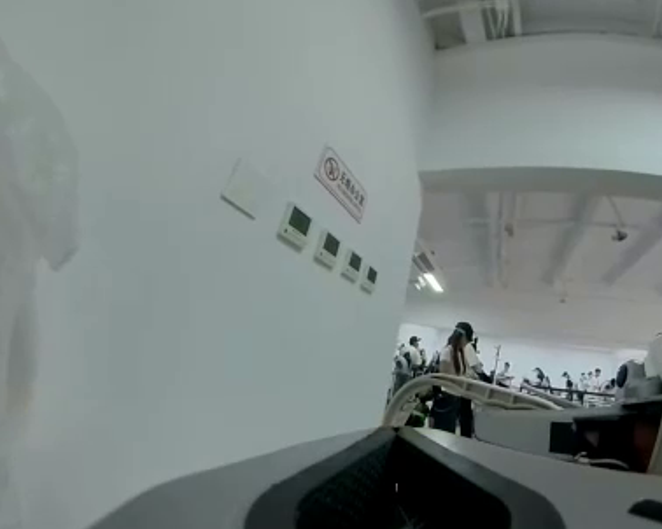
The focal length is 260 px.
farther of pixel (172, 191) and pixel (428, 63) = Pixel (428, 63)
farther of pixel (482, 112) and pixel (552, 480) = Pixel (482, 112)
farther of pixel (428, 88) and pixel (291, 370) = Pixel (428, 88)
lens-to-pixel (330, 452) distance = 7.9 cm
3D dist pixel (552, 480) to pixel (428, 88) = 189.7 cm
